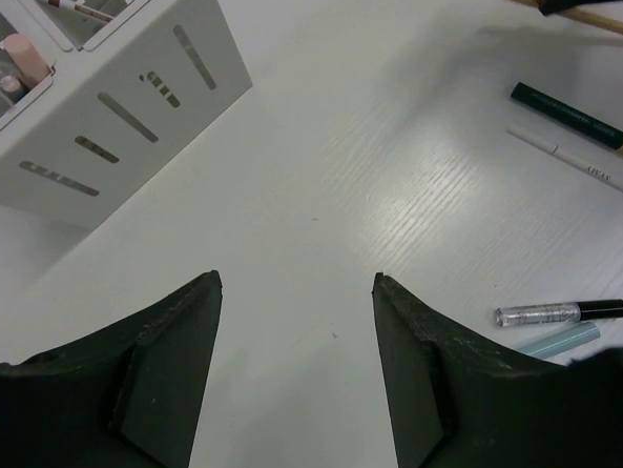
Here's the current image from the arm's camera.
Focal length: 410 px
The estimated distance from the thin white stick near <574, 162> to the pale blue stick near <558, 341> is 141 millimeters.
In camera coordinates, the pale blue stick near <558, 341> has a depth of 298 millimeters.
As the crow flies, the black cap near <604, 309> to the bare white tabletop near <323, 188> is 229 millimeters.
